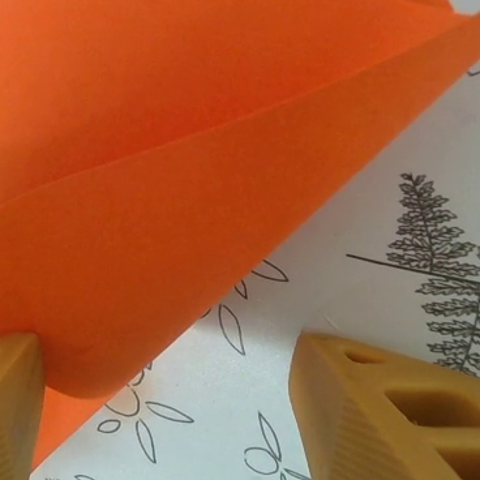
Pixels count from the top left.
Up or down in image to aim the fingers at the paper at x=154, y=141: Up.
lateral correction for the paper at x=154, y=141: Left by 0.3cm.
the paper at x=154, y=141 depth from viewpoint: 8.4cm.
